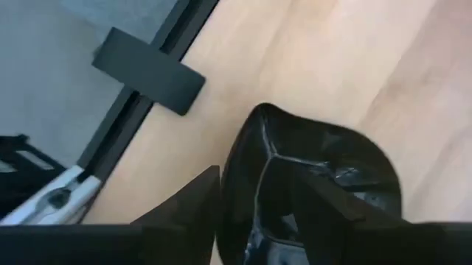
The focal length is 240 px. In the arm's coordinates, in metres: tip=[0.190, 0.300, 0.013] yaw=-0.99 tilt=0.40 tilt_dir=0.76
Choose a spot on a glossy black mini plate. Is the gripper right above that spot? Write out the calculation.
Glossy black mini plate: pixel (324, 159)
Spot straight below the gripper: (256, 175)
Offset right in the picture ≈ 0.029 m
Offset up in the picture ≈ 0.007 m
Picture right, in the arm's axes = (cos(yaw), sin(yaw)) = (cos(-0.99), sin(-0.99)) = (0.549, -0.836)
Picture up, in the arm's axes = (-sin(yaw), cos(yaw)) = (0.836, 0.549)
Move = offset right · picture right + offset up · picture up = 0.029 · (0.549, -0.836) + 0.007 · (0.836, 0.549) = (0.022, -0.020) m
New position = tip + move = (0.190, 0.300) + (0.022, -0.020) = (0.212, 0.280) m
Length of the move = √(0.022² + (-0.020)²) = 0.030 m
Lined up (within 0.02 m)? 0.030 ≥ 0.02, so no
